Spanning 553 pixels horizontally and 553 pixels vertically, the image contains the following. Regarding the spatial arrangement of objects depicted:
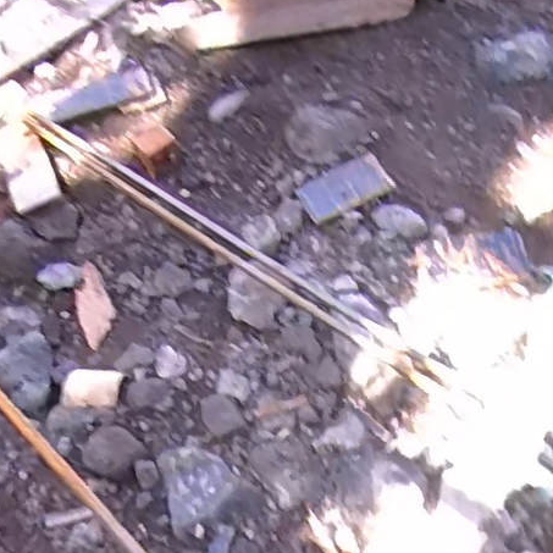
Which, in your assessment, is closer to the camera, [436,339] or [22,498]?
[22,498]

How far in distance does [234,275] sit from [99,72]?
445 mm

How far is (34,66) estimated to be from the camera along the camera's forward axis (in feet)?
3.496

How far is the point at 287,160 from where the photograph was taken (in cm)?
91.6

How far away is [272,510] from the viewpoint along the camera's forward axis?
25.98 inches

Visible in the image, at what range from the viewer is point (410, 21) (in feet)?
3.551

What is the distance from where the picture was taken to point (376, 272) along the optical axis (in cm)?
81.2

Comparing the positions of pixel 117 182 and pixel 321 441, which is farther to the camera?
pixel 117 182

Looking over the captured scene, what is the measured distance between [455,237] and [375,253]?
0.092 m

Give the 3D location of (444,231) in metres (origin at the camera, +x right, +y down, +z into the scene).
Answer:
(0.194, -0.052, 0.819)

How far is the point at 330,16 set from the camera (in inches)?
41.00

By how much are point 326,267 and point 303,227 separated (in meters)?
0.062

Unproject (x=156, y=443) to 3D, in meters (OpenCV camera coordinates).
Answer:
(-0.119, 0.166, 0.717)

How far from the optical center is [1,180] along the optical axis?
36.14 inches

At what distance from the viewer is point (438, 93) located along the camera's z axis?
0.965 m

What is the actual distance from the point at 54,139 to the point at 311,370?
19.04 inches

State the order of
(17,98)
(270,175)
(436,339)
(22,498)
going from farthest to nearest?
1. (17,98)
2. (270,175)
3. (436,339)
4. (22,498)

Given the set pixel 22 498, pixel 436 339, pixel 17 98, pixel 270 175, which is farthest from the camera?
pixel 17 98

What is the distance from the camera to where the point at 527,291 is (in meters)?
0.781

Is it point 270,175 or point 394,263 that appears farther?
point 270,175

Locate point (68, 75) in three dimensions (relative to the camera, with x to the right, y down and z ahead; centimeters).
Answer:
(-31.0, -30.1, 106.5)

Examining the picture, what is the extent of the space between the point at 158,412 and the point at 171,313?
12.7 centimetres
